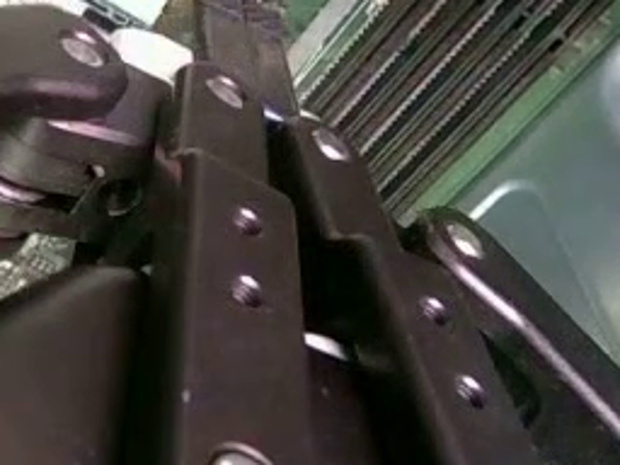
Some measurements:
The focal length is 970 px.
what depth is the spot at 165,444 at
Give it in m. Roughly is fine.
about 0.07 metres
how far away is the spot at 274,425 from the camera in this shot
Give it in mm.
about 72 millimetres
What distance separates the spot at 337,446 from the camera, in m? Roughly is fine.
about 0.09 metres
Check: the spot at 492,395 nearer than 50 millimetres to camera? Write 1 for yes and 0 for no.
0
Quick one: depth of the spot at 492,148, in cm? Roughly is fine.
about 23 centimetres
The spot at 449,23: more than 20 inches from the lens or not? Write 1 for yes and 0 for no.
0
